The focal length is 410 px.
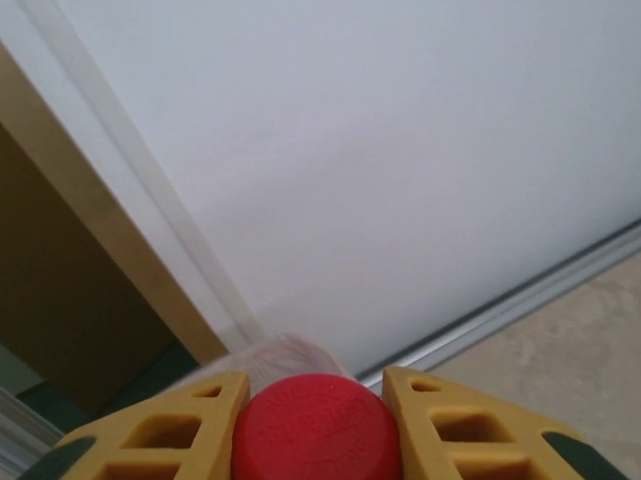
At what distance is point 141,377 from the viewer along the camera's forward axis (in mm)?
2033

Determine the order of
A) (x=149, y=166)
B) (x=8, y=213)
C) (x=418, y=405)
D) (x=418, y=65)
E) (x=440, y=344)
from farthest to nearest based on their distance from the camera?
1. (x=8, y=213)
2. (x=440, y=344)
3. (x=418, y=65)
4. (x=149, y=166)
5. (x=418, y=405)

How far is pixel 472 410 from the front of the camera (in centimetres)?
7.0

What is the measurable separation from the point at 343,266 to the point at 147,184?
0.306 m

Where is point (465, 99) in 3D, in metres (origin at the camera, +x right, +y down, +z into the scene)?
(0.201, -0.195, 0.570)

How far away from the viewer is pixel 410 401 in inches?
2.91

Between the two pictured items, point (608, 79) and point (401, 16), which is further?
point (608, 79)

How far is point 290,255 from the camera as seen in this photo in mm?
600

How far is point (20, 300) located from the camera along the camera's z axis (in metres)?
1.620

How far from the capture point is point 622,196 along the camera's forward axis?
770 millimetres

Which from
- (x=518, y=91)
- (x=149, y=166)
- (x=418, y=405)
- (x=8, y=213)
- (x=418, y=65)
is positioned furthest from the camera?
(x=8, y=213)

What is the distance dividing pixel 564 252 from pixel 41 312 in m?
1.877

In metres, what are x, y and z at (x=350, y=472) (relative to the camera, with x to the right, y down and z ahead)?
(0.005, 0.036, 0.064)

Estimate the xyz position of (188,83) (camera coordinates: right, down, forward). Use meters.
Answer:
(-0.147, -0.174, 0.449)

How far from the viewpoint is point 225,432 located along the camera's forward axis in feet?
0.215

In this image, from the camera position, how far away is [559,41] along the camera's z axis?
0.575 metres

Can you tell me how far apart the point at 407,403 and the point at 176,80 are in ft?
1.500

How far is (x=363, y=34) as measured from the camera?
1.593ft

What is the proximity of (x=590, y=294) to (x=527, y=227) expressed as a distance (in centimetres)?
14.3

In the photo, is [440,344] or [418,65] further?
[440,344]

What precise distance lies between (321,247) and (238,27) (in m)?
0.309

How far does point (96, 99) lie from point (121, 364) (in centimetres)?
182.2
